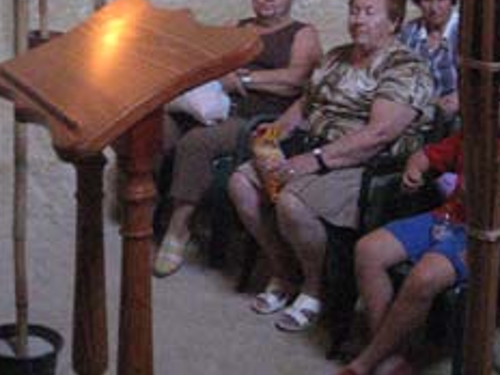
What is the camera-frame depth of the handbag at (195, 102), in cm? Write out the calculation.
Opposite edges: (168, 111), (224, 89)
True size across the line of sight ≈ 22.9 cm
Apparent size = √((224 − 168)² + (111 − 89)²) = 60 px
Focal length ≈ 1200 px
Distance = focal length × true size / apparent size = 1200 × 22.9 / 60 = 458.0 cm
